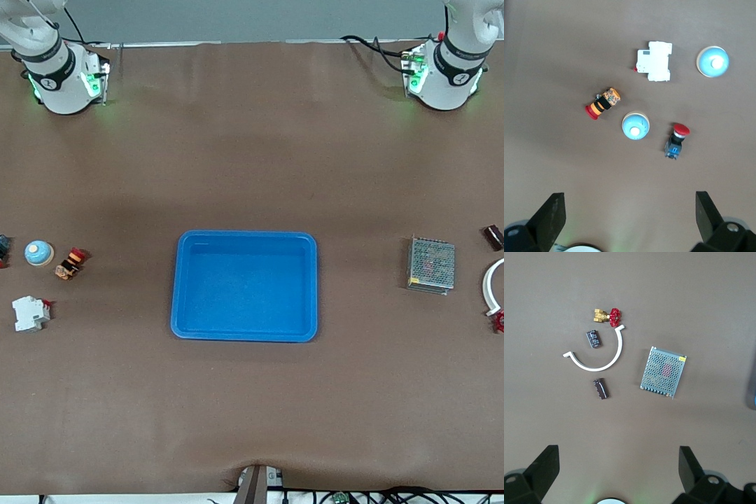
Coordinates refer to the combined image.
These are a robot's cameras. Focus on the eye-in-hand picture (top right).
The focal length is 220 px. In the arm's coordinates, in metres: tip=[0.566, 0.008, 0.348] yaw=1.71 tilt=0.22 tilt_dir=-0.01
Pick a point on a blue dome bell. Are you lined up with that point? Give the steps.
Blue dome bell: at (636, 126)
Going straight down, the gripper lands at: (643, 89)
Offset right in the image ≈ -0.014 m
Offset up in the image ≈ -0.072 m
Image right, in the arm's axes = (cos(yaw), sin(yaw)) = (cos(1.71), sin(1.71)) = (-0.139, 0.990)
Image up, in the arm's axes = (-sin(yaw), cos(yaw)) = (-0.990, -0.139)
Move = offset right * image right + offset up * image up = -0.014 * (-0.139, 0.990) + (-0.072) * (-0.990, -0.139) = (0.073, -0.004) m
Target = tip + move = (0.566, 0.008) + (0.073, -0.004) = (0.639, 0.004) m
Distance to move = sqrt(0.073^2 + (-0.004)^2) = 0.073 m
Lined up (within 0.02 m)? 0.073 >= 0.02, so no
